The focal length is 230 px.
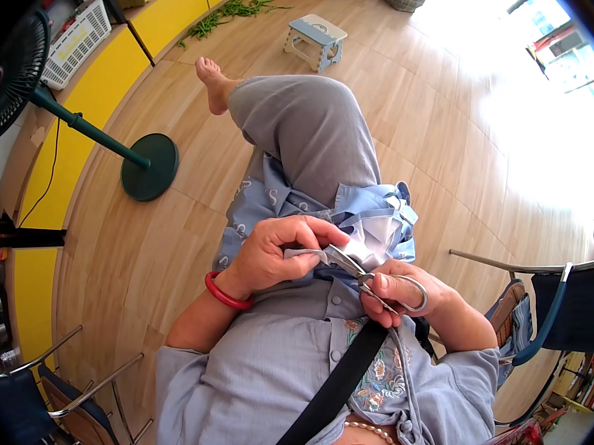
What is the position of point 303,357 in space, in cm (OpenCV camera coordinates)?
(0.6, 13.7, 20.3)

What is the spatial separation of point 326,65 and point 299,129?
0.884 meters

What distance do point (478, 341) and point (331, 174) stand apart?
33.8 centimetres

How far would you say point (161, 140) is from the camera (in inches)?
31.51

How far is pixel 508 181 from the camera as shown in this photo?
1018mm

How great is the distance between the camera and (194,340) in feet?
0.876

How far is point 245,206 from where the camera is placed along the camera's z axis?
37.0 centimetres

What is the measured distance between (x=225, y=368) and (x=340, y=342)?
0.416 ft

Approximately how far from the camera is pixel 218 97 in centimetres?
49.4

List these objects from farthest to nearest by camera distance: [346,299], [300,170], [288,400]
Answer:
1. [300,170]
2. [346,299]
3. [288,400]

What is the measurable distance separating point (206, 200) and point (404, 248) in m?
0.747

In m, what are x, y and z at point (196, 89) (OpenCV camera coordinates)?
(-0.486, -0.653, 0.885)

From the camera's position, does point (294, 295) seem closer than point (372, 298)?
No

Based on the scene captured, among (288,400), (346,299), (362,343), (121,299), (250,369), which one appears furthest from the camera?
(121,299)

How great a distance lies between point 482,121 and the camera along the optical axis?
1023mm

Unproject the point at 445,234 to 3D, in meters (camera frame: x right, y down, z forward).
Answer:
(0.722, 0.049, 0.938)

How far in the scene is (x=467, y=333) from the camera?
22.3 cm

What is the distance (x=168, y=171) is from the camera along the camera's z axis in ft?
2.654

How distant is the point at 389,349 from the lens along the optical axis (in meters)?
0.205

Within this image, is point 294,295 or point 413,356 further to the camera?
point 294,295

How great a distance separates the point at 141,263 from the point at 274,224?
87.1 cm

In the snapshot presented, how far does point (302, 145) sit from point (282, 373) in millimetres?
273

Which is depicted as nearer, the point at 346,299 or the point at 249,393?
the point at 249,393
